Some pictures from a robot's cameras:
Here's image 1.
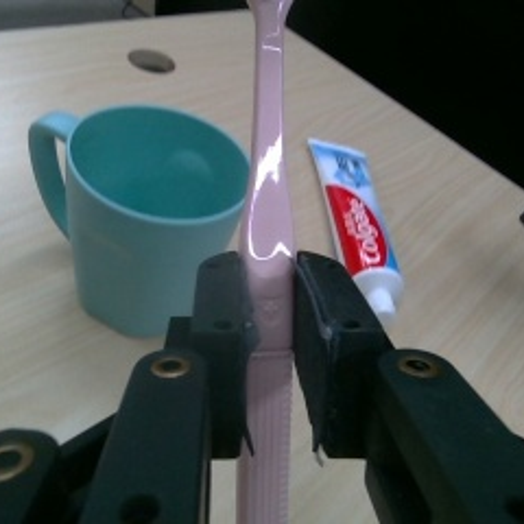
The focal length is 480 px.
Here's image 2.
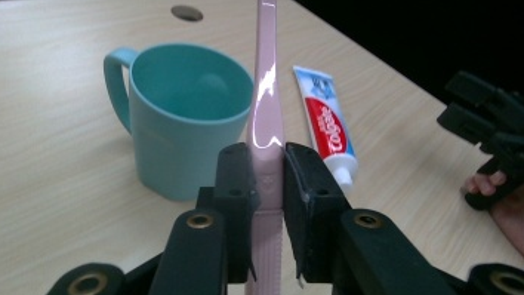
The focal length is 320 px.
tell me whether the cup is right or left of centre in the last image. left
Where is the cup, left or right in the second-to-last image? left
